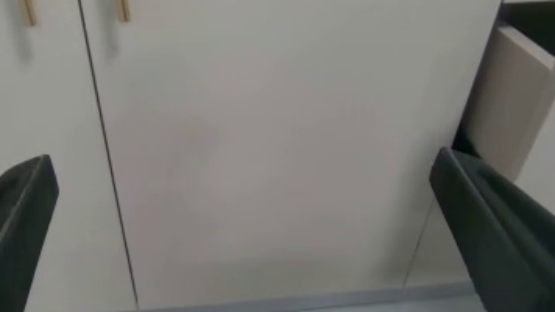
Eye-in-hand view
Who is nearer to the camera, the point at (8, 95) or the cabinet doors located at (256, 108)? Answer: The point at (8, 95).
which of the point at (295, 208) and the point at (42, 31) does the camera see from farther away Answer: The point at (295, 208).
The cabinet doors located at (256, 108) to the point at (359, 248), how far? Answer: Around 27.9 cm.
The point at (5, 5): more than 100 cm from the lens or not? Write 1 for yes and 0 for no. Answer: 0
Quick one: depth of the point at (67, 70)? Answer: Around 44.3 cm.
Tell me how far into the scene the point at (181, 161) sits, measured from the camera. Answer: Around 53.5 cm.
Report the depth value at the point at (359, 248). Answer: Around 69.5 cm.
